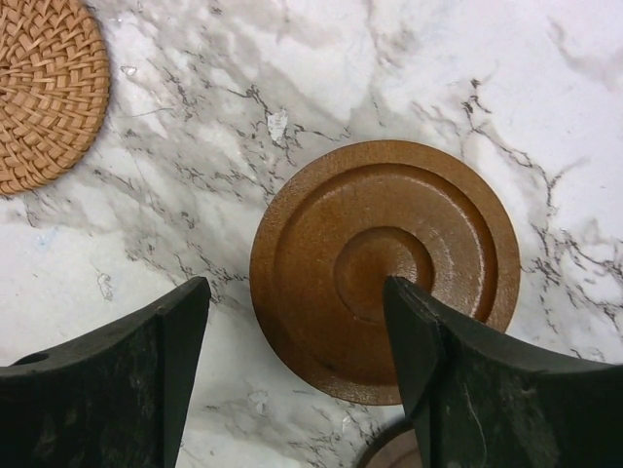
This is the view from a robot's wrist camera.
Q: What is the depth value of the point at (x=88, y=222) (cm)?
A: 16.7 centimetres.
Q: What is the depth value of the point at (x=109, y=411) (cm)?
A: 7.3 centimetres.
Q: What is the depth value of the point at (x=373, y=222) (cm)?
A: 15.6 centimetres.
